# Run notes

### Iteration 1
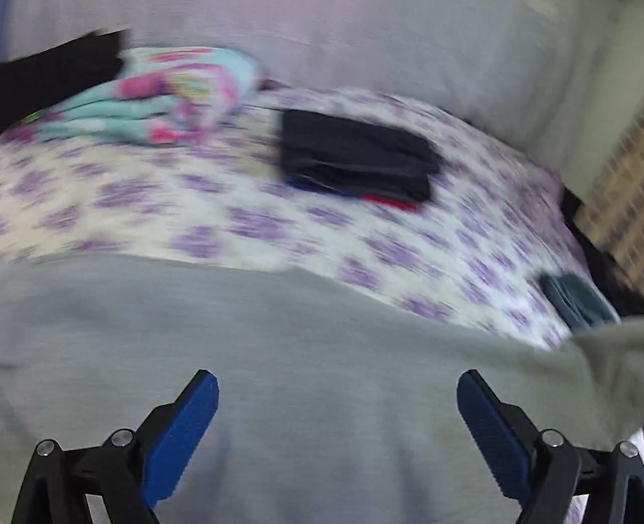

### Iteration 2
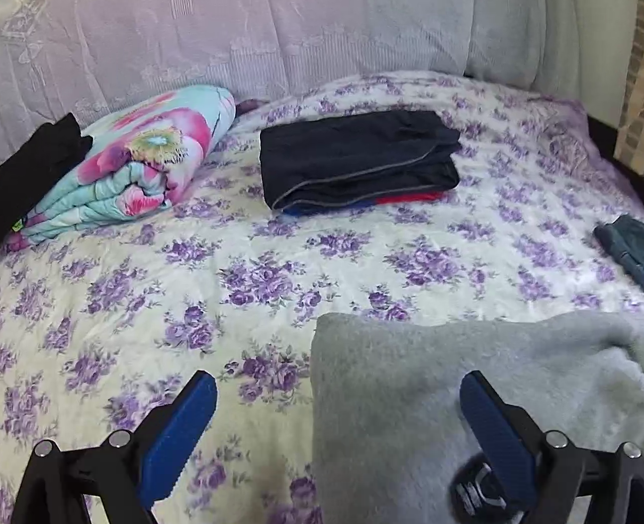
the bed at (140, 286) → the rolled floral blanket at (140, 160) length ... 190 mm.
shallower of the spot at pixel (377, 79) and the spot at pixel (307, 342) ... The spot at pixel (307, 342).
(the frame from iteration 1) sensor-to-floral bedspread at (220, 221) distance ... 303 mm.
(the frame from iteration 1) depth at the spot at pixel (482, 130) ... 790 mm.
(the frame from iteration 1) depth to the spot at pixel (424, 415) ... 187 mm.
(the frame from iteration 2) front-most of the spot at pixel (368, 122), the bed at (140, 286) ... The bed at (140, 286).
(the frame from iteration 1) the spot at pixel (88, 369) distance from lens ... 125 mm.
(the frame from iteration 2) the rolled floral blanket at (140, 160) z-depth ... 342 mm.
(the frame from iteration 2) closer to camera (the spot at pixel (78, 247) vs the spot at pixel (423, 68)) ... The spot at pixel (78, 247).
